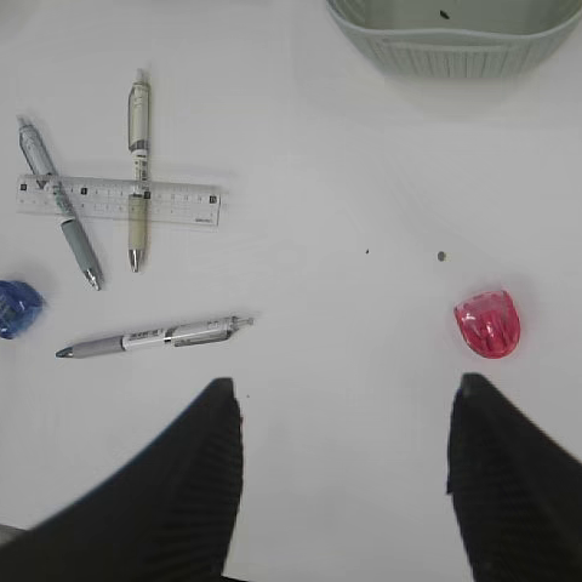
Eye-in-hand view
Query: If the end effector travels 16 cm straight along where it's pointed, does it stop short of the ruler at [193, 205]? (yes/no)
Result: yes
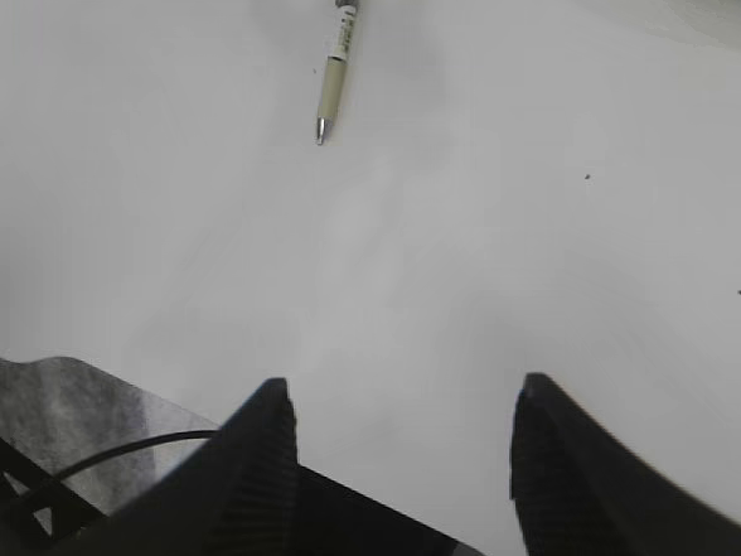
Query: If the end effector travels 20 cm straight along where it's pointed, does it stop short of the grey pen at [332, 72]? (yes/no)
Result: yes
